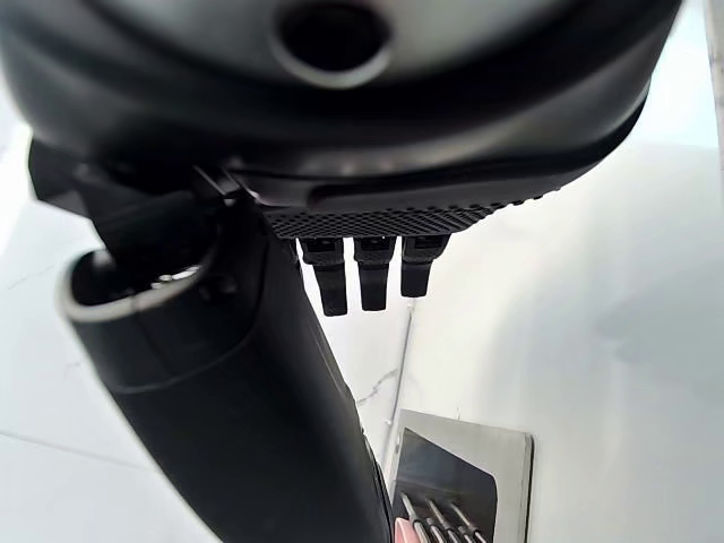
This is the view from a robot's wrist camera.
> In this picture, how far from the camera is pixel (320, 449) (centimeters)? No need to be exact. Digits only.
7
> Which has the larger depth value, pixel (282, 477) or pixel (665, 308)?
pixel (665, 308)
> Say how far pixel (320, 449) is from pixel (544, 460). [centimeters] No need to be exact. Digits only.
11
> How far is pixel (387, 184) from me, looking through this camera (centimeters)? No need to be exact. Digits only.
6
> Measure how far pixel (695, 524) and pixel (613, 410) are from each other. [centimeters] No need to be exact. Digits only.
4
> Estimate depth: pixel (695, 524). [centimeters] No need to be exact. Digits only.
7
